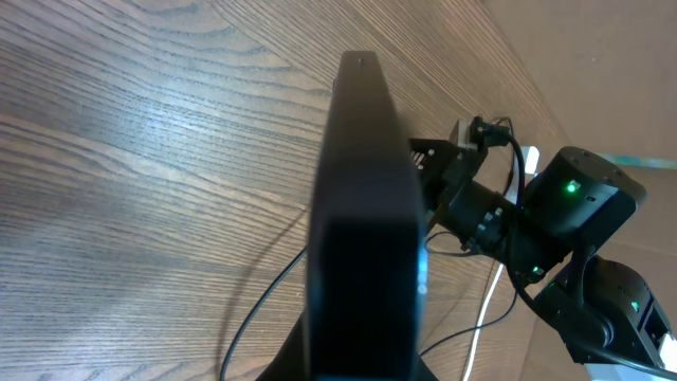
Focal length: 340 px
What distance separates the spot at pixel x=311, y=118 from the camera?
Roughly 347 mm.
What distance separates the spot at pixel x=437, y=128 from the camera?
Roughly 492 mm.
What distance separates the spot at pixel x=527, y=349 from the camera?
Roughly 972 mm.
